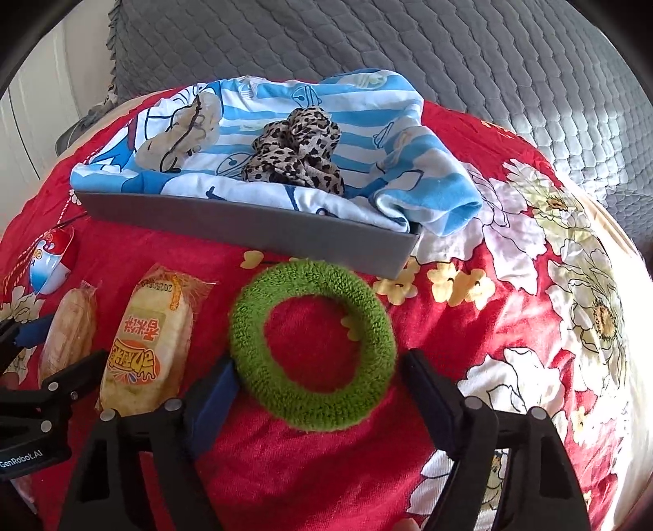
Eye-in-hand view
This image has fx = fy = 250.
farthest of the spot at pixel (399, 413) and the spot at pixel (331, 143): The spot at pixel (331, 143)
distance camera to the spot at pixel (380, 310): 0.11m
depth at the spot at pixel (436, 164): 0.10m
